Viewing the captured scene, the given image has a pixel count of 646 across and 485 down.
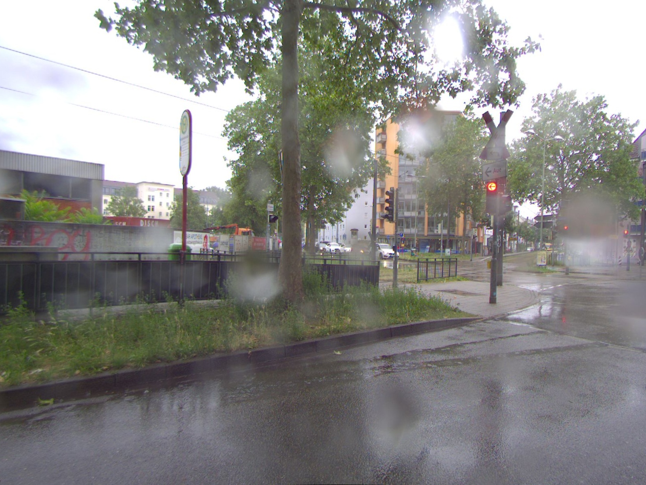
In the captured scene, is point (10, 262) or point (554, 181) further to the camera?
point (554, 181)

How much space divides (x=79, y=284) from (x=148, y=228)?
13.1 meters

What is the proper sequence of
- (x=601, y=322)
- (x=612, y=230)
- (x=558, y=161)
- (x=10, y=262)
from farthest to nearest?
(x=612, y=230) → (x=558, y=161) → (x=601, y=322) → (x=10, y=262)

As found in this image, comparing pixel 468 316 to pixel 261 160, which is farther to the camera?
pixel 261 160

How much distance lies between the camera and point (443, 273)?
1864 centimetres

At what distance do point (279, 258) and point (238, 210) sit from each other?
166ft

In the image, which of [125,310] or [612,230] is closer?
[125,310]

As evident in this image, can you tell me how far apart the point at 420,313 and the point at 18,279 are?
22.1 feet

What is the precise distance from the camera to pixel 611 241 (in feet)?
168

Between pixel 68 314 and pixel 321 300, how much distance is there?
4.02 meters

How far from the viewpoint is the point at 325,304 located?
23.4ft

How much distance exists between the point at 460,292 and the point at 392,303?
14.3 ft

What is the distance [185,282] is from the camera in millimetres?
7523

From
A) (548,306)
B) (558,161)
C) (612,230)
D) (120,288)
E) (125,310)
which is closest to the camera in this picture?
(125,310)

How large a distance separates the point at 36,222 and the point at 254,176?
616 inches

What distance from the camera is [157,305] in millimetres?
7003

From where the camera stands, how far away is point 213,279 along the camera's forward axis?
7830 mm

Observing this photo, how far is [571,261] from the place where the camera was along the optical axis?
3575 centimetres

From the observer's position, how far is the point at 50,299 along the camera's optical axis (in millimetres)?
6135

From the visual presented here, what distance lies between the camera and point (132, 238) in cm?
1803

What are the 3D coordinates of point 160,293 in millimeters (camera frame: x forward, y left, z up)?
(7117, 2851, -857)

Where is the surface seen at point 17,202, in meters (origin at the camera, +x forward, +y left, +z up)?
(14.45, 10.70, 1.35)

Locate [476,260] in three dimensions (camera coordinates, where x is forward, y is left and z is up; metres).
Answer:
(10.63, -4.19, -0.47)
